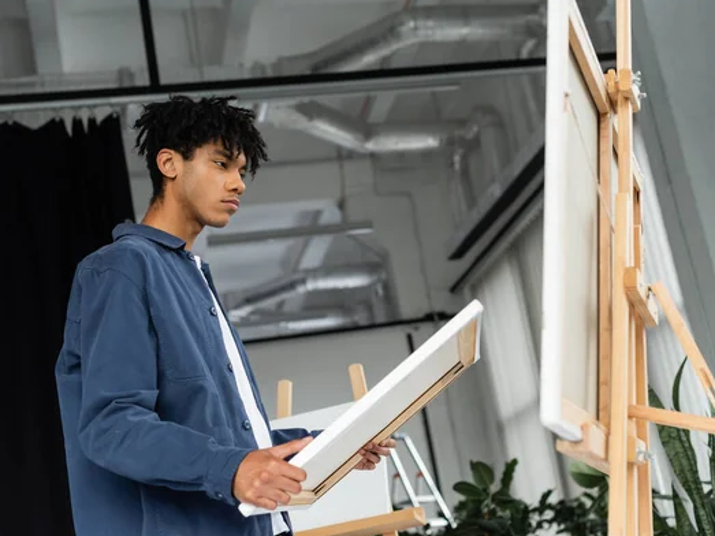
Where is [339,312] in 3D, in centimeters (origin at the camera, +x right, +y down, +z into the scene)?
(-12, 31, 802)

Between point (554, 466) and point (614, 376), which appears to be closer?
point (614, 376)

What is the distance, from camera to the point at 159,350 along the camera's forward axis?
1401mm

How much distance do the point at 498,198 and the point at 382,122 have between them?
88 centimetres

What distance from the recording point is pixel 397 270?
7606mm

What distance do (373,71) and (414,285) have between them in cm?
381

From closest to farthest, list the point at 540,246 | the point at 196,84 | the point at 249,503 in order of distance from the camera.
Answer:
1. the point at 249,503
2. the point at 196,84
3. the point at 540,246

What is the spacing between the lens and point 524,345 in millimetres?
6846

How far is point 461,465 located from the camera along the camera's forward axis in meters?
7.99

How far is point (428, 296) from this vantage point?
7954 mm

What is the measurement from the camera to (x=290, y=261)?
7382mm

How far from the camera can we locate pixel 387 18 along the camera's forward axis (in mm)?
4335

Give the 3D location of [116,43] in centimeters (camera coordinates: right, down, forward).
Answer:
(-88, -82, 419)

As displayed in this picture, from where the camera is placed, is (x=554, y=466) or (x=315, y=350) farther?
(x=315, y=350)

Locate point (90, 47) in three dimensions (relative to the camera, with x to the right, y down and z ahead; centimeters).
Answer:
(-97, -80, 415)

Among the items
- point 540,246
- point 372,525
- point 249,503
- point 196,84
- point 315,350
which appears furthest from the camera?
point 315,350

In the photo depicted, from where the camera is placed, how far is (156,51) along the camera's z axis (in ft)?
13.1

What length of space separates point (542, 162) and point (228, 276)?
255cm

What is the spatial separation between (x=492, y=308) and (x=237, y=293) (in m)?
1.70

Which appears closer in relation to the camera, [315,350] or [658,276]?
[658,276]

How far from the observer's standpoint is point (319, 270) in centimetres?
745

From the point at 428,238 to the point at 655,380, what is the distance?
268 centimetres

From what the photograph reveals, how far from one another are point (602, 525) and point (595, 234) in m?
3.45
